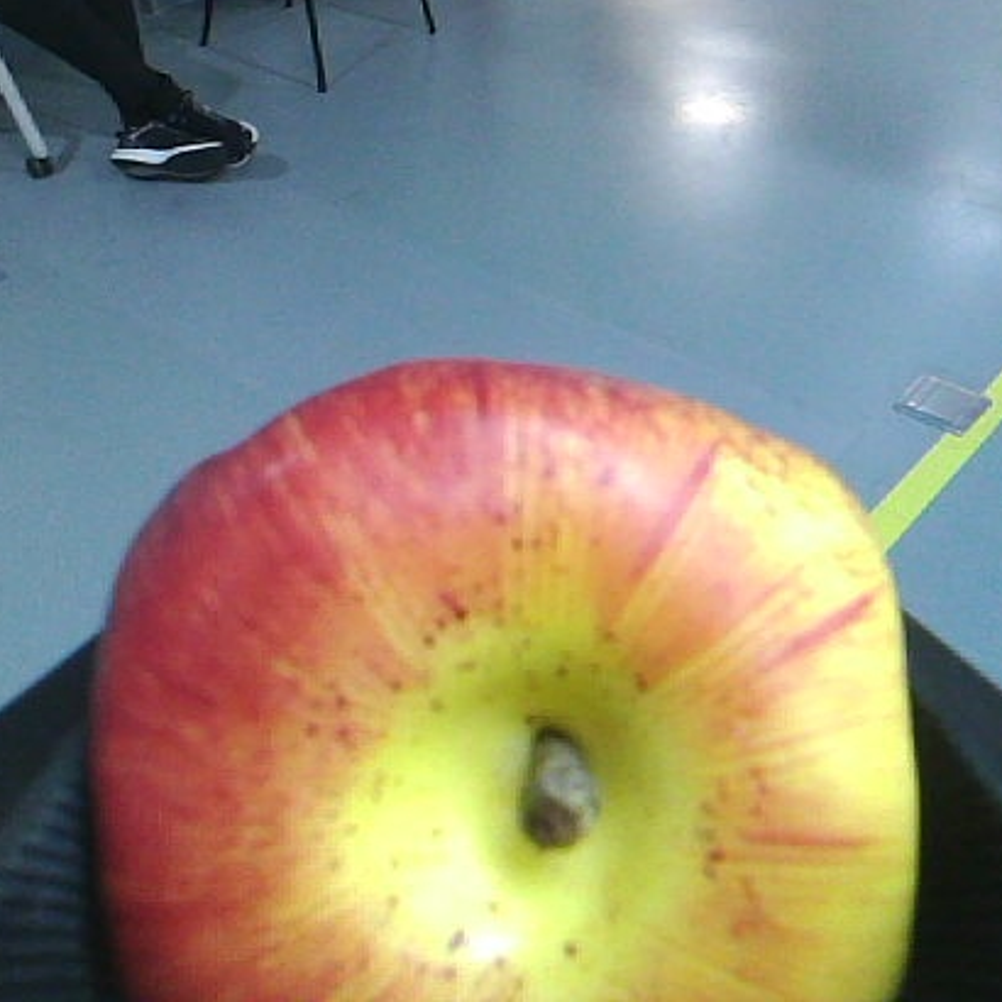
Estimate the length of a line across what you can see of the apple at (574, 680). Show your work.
Real size ~ 6.1 cm
Edges: (96, 680), (905, 680)
Apparent size = 905 - 96 = 809 px
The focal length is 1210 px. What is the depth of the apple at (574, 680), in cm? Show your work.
Distance = focal length * real size / apparent size = 1210 * 6.1 / 809 = 9.1 cm
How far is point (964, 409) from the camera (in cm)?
193.9
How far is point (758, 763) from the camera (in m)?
0.09
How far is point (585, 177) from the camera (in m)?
2.64
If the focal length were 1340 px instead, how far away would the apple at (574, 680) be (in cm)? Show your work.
Distance = focal length * real size / apparent size = 1340 * 6.1 / 809 = 10.1 cm
